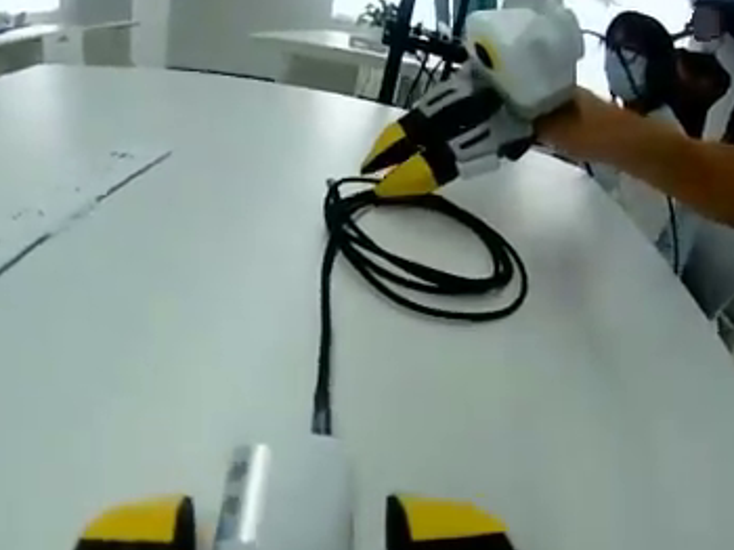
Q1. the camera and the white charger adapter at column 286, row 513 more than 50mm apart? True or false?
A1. True

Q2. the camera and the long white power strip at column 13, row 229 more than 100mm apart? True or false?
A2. True

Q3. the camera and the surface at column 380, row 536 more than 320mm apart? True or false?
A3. False

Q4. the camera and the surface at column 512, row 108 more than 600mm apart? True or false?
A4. False

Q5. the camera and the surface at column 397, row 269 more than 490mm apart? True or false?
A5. False

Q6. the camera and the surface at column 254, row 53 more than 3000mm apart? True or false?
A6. True

